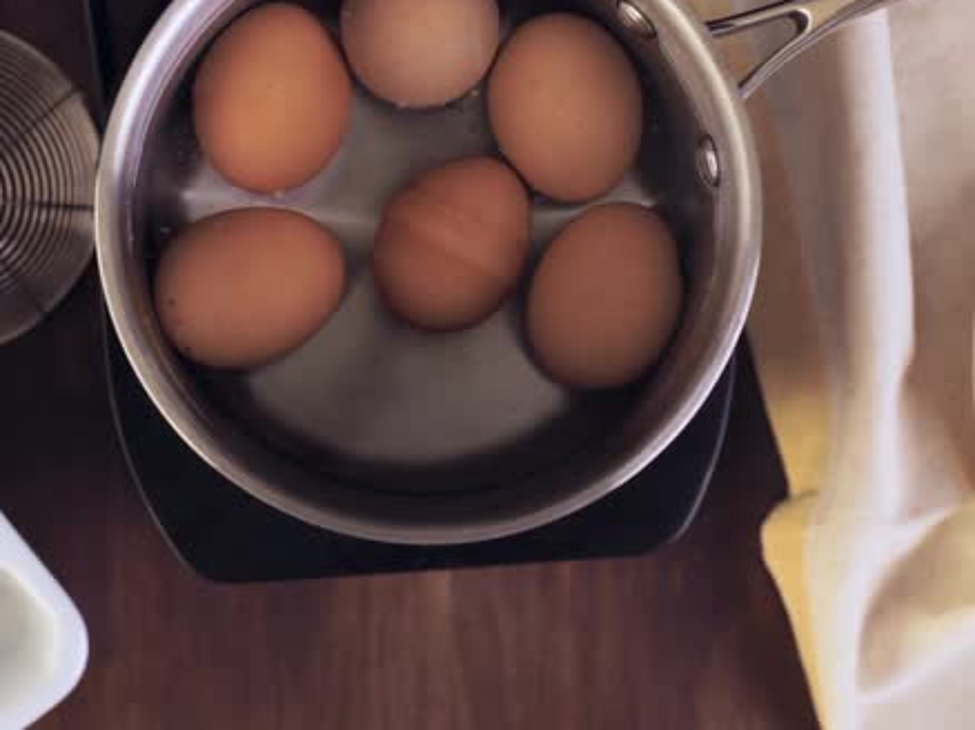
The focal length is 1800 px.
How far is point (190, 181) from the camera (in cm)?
55.9
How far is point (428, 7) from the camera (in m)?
0.523
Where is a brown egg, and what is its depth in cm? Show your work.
Pixel: (248, 285)
Endpoints: (159, 317), (341, 254)
Apparent span = √((341 − 159)² + (317 − 254)²) = 193 px
Physical span ≈ 5.6 cm
Distance from the camera = focal length × physical span ÷ apparent span = 1800 × 5.6 ÷ 193 = 52.2 cm
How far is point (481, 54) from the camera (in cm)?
53.7
